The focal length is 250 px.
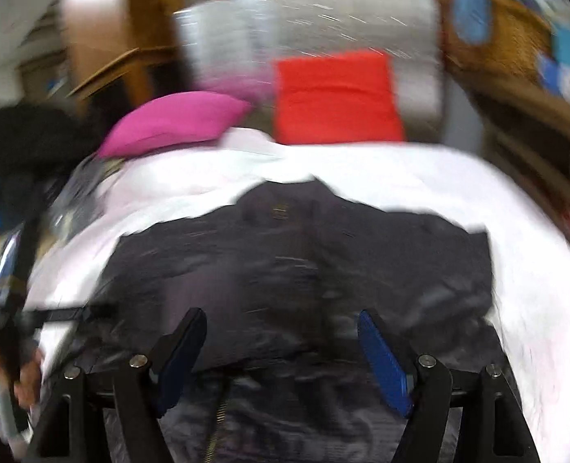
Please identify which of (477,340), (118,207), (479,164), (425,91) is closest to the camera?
(477,340)

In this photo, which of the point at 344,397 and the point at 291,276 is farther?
the point at 291,276

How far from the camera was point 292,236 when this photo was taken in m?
0.281

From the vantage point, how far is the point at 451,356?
156 millimetres

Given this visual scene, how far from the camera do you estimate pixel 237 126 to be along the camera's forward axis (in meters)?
0.699

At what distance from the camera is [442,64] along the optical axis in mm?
621

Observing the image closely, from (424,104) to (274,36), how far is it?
1.996 ft

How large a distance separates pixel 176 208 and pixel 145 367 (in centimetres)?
47.7

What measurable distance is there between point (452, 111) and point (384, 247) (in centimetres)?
88.2

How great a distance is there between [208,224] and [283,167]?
253 millimetres

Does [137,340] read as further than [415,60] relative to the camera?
No

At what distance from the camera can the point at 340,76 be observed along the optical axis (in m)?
0.698

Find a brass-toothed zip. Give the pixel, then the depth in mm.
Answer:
[218, 423], 151 mm

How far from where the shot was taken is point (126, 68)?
2.138 feet

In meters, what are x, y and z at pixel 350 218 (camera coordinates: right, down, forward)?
(0.087, -0.018, 0.325)

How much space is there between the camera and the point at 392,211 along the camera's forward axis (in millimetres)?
318

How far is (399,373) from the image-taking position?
2.48 inches

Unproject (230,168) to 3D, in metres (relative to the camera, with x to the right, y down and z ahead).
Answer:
(-0.126, -0.146, 0.561)
